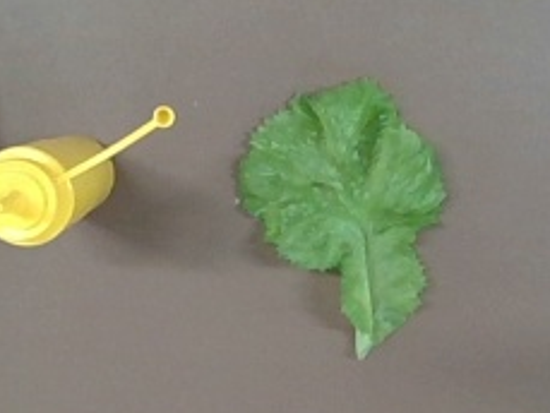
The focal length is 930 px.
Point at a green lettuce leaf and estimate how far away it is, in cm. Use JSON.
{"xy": [342, 186], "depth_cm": 56.9}
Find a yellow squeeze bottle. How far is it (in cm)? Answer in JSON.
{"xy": [34, 190], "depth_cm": 42.8}
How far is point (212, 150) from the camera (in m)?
0.576
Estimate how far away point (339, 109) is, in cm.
56.2
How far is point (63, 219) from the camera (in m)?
0.443
